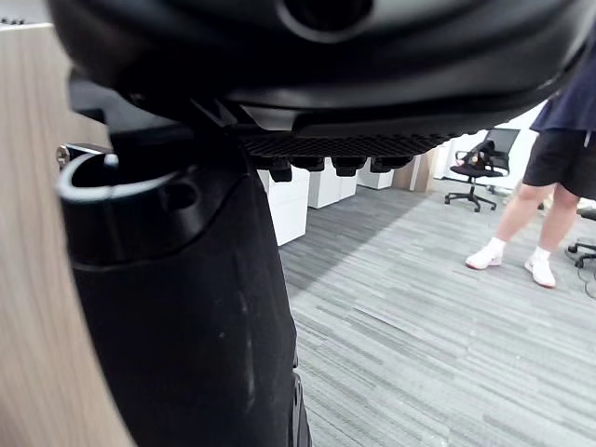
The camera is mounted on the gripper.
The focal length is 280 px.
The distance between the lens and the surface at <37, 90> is 15.4 centimetres.
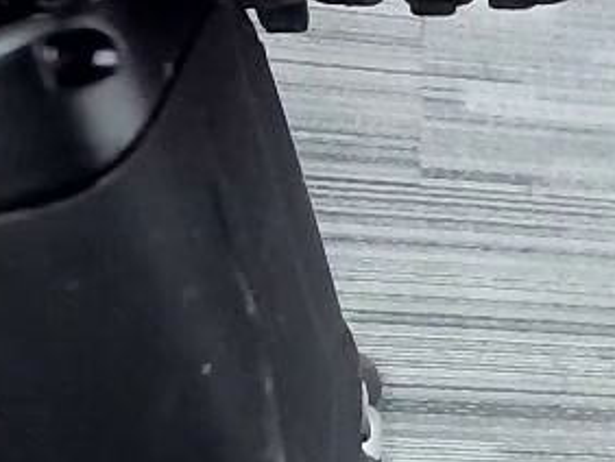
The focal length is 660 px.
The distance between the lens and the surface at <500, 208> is 61.2 centimetres.
